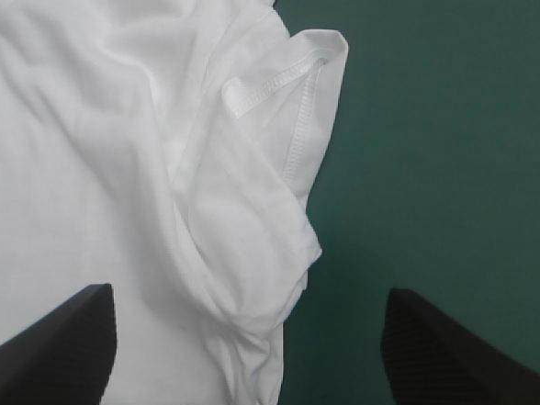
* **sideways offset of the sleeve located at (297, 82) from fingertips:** 3 centimetres to the right
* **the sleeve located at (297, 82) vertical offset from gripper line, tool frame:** 4 centimetres up
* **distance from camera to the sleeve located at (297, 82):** 26 centimetres
